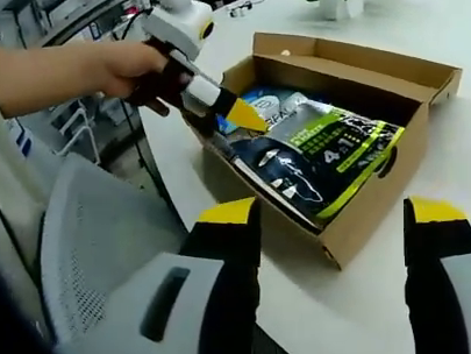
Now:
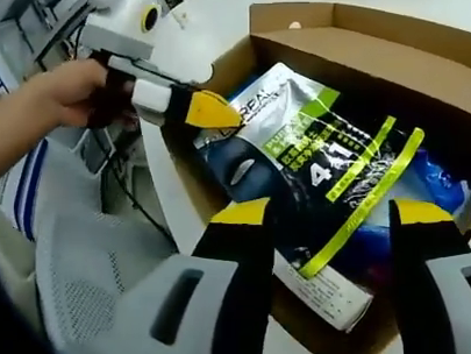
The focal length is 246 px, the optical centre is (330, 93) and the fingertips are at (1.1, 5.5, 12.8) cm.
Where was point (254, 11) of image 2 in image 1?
[256, 37]
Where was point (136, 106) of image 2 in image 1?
[186, 95]
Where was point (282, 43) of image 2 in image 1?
[278, 61]
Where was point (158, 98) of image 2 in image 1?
[209, 94]
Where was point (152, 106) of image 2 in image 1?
[203, 99]
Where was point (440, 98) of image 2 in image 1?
[383, 88]
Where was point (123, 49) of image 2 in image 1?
[184, 47]
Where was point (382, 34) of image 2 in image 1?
[350, 62]
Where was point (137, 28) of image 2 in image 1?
[197, 34]
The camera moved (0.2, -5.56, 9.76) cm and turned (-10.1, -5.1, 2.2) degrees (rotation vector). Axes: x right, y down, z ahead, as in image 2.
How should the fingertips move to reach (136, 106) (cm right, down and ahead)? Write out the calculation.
In image 1: (186, 95)
Lens distortion: too large to triangulate
Estimated depth ≈ 15.3 cm
Right of the camera ≈ -15.7 cm
Down from the camera ≈ 1.0 cm
Offset = (right, down, depth) − fingertips = (-15.7, 1.0, 15.3) − (1.1, 5.5, 12.8) = (-16.8, -4.5, 2.5) cm
Between the fingers? no
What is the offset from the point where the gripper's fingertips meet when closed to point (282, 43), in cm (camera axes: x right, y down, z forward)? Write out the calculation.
In image 1: (278, 61)
Lens distortion: small
Corrected for the turn = (278, 61) rotated by (10.1, 5.1, -2.2) degrees = (297, 18)
Shift in y = 18 − 43 = -25 px
Pixels from centre = 18 − 93 = -75 px
Depth = (focal length × move down − pixels from centre × move ahead) ÷ shift = (246 × (-5.56) − (-75) × 9.76) ÷ (-25) = (-1367.76 − (-732)) ÷ (-25) = -635.76 ÷ (-25) = 25.4 cm
Right of the camera ≈ -5.2 cm
Down from the camera ≈ -5.3 cm
Offset = (right, down, depth) − fingertips = (-5.2, -5.3, 25.4) − (1.1, 5.5, 12.8) = (-6.3, -10.8, 12.6) cm
Between the fingers? no
